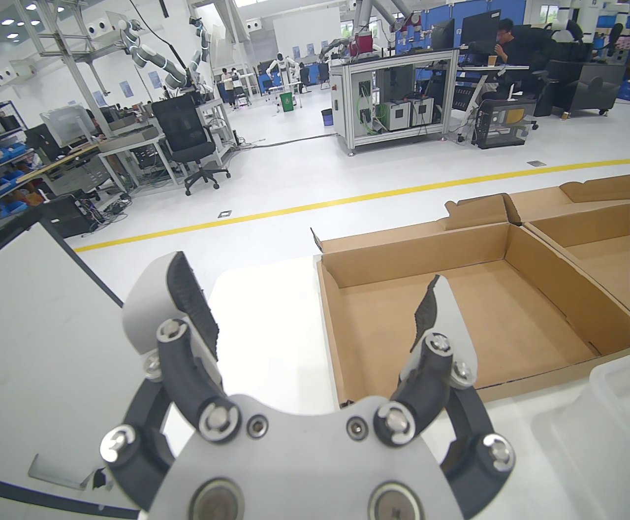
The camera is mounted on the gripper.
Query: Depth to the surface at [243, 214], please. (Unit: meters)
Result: Approx. 2.243 m
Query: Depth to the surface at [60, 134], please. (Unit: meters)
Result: Approx. 2.817 m
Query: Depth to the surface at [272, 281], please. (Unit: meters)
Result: Approx. 0.453 m
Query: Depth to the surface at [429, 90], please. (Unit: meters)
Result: Approx. 2.784 m
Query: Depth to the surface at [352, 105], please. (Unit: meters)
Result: Approx. 2.563 m
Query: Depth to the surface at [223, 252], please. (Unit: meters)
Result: Approx. 1.836 m
